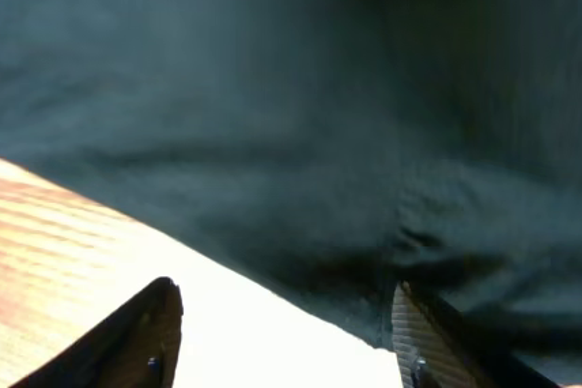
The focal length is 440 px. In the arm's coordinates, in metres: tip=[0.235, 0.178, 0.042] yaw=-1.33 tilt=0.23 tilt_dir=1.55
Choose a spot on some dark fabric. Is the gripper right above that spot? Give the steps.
Dark fabric: at (381, 89)
Where the gripper would land: (323, 191)
Gap right in the image ~ 0.016 m
Gap up in the image ~ 0.034 m
Image right, in the arm's axes = (cos(yaw), sin(yaw)) = (cos(-1.33), sin(-1.33)) = (0.238, -0.971)
Image up, in the arm's axes = (-sin(yaw), cos(yaw)) = (0.971, 0.238)
Move = gap right * image right + gap up * image up = 0.016 * (0.238, -0.971) + 0.034 * (0.971, 0.238) = (0.037, -0.007) m
New position = tip + move = (0.235, 0.178) + (0.037, -0.007) = (0.272, 0.171) m
Distance to move = sqrt(0.037**2 + (-0.007)**2) = 0.038 m
Lined up (within 0.02 m)? 0.038 >= 0.02, so no
